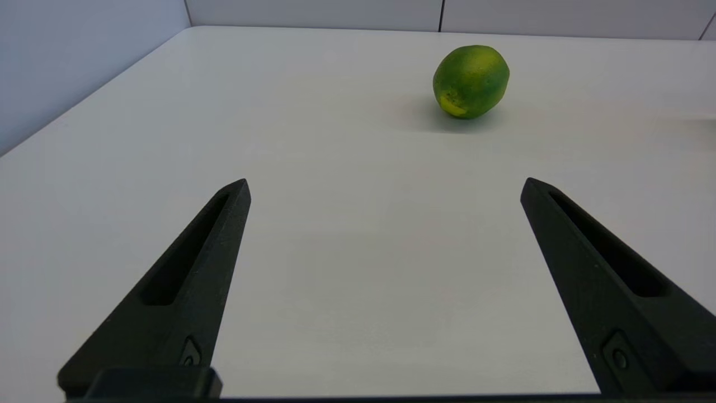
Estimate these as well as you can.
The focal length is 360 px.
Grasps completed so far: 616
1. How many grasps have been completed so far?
616 grasps
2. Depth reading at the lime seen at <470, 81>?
31.2 cm.
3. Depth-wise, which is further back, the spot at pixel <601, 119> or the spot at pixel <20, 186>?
The spot at pixel <601, 119>.
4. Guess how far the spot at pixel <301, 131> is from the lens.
33.5 cm.
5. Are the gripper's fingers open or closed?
Open, spread wide apart
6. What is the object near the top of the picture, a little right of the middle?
It is a rounded green fruit with yellowish patches, which looks like a lime or a small mango.
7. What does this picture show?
A green fruit with yellowish patches sits on a white surface, with two dark gripper fingers reaching in from the left and right.
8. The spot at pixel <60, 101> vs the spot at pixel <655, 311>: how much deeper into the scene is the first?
29.3 cm.
